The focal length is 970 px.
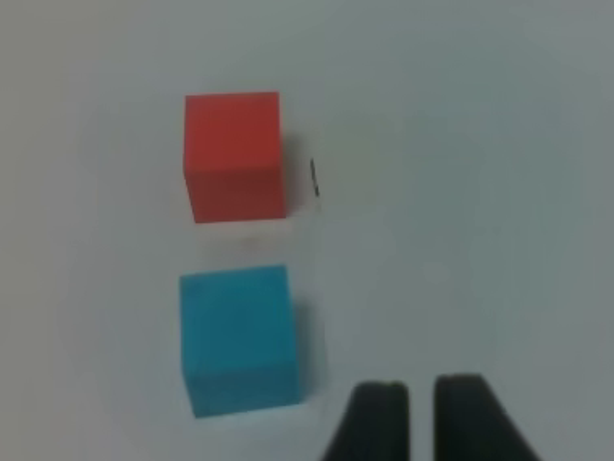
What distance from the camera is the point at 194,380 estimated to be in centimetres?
34.8

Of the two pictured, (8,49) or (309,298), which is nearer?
(309,298)

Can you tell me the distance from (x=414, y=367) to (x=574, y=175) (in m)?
0.121

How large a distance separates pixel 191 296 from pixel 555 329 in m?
0.143

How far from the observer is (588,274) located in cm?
39.8

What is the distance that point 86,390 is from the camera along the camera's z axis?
380 mm

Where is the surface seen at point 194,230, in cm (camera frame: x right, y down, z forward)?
(-4.8, 0.0, 42.1)

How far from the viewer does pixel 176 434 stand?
368mm

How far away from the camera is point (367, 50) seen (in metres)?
0.480

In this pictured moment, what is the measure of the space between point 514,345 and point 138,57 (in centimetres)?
23.2

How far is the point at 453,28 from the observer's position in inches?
19.14

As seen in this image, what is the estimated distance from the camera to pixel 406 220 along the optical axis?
41.8 centimetres

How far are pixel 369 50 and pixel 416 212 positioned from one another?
102mm

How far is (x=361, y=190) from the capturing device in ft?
1.409

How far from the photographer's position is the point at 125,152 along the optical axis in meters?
0.447

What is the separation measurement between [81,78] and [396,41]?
0.507ft

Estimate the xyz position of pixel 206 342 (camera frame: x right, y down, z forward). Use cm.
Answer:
(-3.6, 3.9, 35.0)

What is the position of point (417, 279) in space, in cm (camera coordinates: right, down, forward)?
(4.6, 2.0, 40.1)

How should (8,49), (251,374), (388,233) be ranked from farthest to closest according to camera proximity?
1. (8,49)
2. (388,233)
3. (251,374)

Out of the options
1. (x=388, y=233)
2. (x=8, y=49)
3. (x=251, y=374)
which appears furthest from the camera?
(x=8, y=49)

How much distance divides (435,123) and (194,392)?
17.5 cm

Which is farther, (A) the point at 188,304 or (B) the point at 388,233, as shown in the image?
(B) the point at 388,233

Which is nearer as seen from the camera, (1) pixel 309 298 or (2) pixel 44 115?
(1) pixel 309 298
